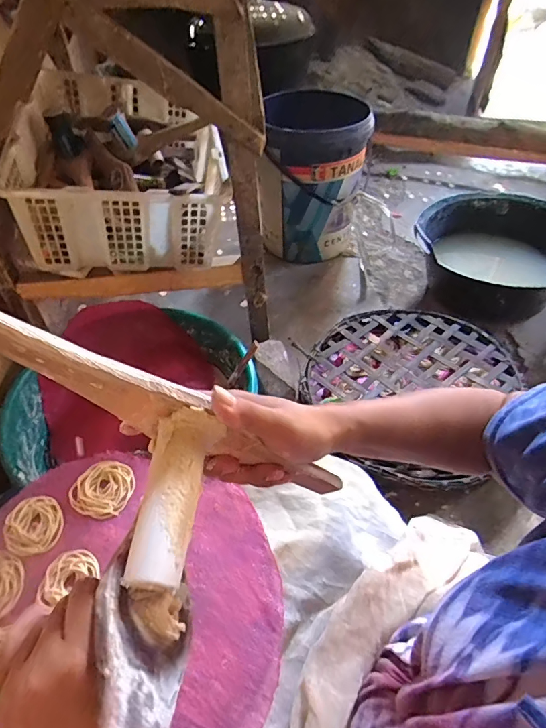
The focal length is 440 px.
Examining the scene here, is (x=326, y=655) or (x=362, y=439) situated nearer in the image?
(x=362, y=439)

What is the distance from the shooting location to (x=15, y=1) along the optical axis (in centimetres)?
53.3

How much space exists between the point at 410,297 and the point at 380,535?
0.790 m

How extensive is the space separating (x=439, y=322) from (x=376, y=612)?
27.04 inches

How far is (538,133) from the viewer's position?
1724 mm

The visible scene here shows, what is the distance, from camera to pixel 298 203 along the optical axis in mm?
1169

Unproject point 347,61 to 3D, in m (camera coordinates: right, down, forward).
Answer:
(0.355, -1.451, 2.102)

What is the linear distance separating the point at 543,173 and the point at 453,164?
1.035 ft

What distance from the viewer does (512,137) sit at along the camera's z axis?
5.860ft

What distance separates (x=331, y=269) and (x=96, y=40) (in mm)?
846

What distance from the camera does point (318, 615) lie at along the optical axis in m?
0.557

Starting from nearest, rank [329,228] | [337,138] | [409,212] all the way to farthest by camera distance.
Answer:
[337,138] < [329,228] < [409,212]

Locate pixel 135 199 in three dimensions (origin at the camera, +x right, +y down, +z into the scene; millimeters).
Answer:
(-220, -265, 705)

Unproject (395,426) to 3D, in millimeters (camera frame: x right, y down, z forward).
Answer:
(106, 55, 382)

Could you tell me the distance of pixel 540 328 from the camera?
3.762 ft

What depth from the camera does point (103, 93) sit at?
0.980 meters

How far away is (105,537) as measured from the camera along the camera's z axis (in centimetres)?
51.5

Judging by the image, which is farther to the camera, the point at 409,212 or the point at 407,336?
the point at 409,212

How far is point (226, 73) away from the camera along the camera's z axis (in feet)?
2.060

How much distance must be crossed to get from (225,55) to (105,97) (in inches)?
20.41

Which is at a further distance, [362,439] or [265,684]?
[265,684]

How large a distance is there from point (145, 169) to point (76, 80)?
0.781 feet

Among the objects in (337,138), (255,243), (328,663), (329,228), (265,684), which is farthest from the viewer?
(329,228)
